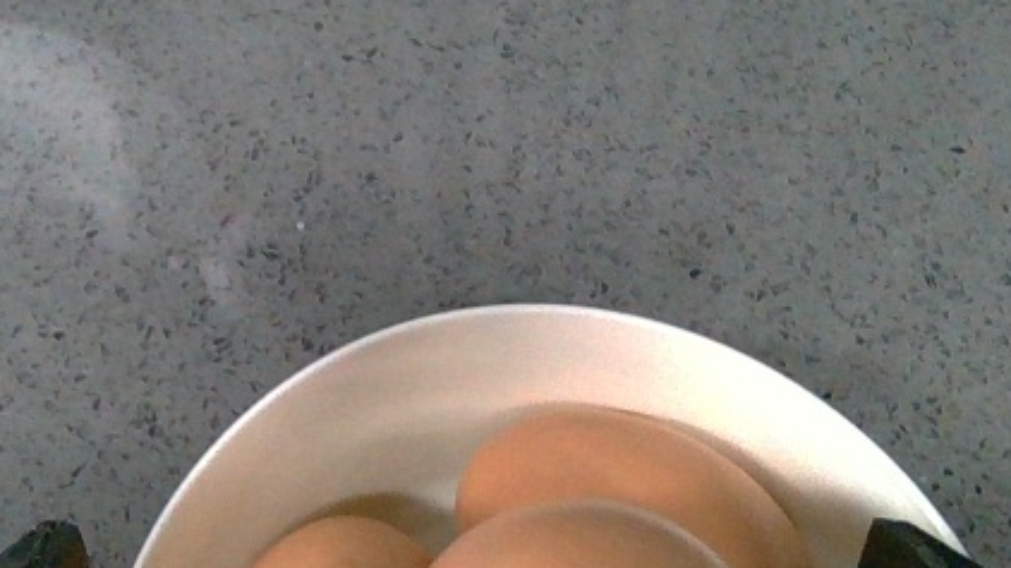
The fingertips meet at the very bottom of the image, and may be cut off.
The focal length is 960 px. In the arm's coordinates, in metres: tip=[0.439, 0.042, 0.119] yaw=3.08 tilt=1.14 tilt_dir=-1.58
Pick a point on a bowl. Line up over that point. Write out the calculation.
Bowl: pixel (389, 413)
Where the gripper would land: (448, 549)
Error right in the picture ≈ -0.009 m
Error up in the picture ≈ 0.038 m
Picture right, in the arm's axes = (cos(yaw), sin(yaw)) = (cos(3.08), sin(3.08)) = (-0.998, 0.062)
Picture up, in the arm's axes = (-sin(yaw), cos(yaw)) = (-0.062, -0.998)
Move = error right × picture right + error up × picture up = -0.009 × (-0.998, 0.062) + 0.038 × (-0.062, -0.998) = (0.007, -0.038) m
Goal = tip + move = (0.439, 0.042) + (0.007, -0.038) = (0.446, 0.004) m
Length of the move = √(0.007² + (-0.038)²) = 0.039 m
Lined up before the move (within 0.02 m)? 0.039 ≥ 0.02, so no
